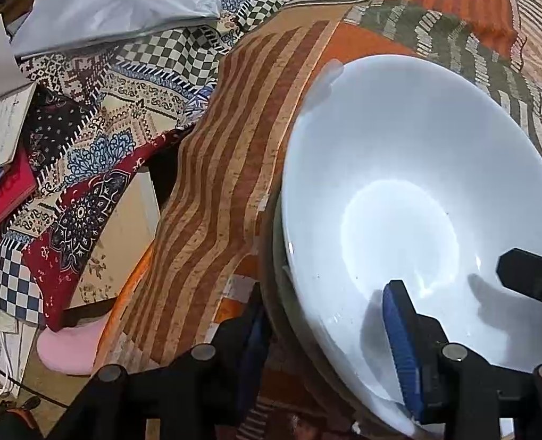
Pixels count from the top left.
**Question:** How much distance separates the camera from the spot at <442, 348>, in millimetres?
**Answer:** 70

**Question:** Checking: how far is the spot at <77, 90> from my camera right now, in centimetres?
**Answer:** 40.4

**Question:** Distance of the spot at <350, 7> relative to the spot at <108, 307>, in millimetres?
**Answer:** 383

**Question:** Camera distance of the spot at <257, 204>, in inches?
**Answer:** 6.3

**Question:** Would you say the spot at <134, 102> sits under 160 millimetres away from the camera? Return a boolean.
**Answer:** False

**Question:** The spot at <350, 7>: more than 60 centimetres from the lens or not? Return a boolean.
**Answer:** False

